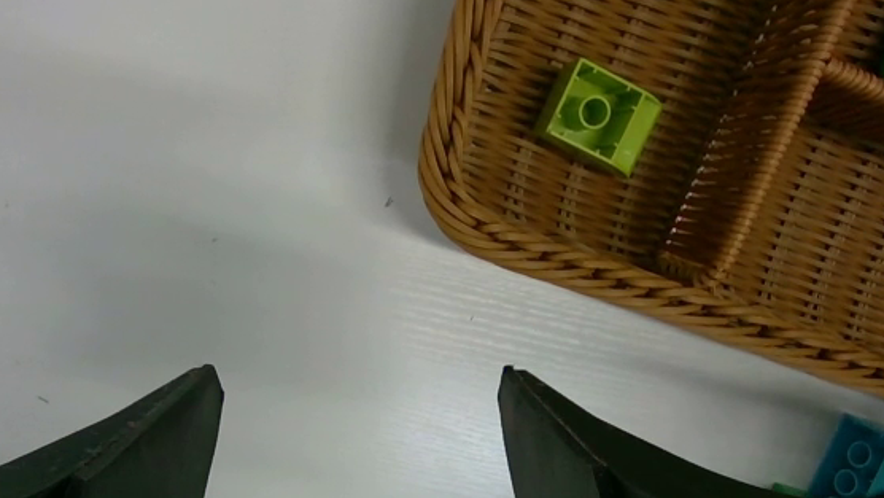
<question>Please indicate whether the tray at (746, 228) is to the left or right of the robot's gripper in the image.</question>
<answer>right</answer>
<question>To get the green brick at (597, 113) to the tray at (746, 228), which way does it have to go in the frame: down or up?</question>
<answer>down</answer>
<question>Would the fingers be to the left of the green brick at (597, 113) in this picture?</question>
<answer>yes</answer>
